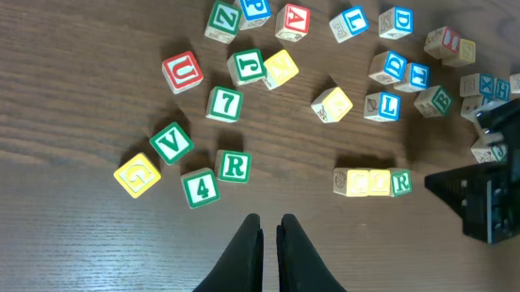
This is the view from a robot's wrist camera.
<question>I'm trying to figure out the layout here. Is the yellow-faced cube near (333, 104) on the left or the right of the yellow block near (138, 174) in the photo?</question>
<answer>Right</answer>
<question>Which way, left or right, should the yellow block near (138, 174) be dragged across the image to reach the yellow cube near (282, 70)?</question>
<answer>Right</answer>
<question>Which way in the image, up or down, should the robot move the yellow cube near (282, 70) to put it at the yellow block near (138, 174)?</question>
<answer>Down</answer>
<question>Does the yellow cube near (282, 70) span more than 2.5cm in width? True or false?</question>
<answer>True</answer>
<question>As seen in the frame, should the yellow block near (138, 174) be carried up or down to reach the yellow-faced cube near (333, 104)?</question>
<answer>Up</answer>
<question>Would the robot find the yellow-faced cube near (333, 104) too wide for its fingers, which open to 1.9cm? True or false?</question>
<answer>True</answer>
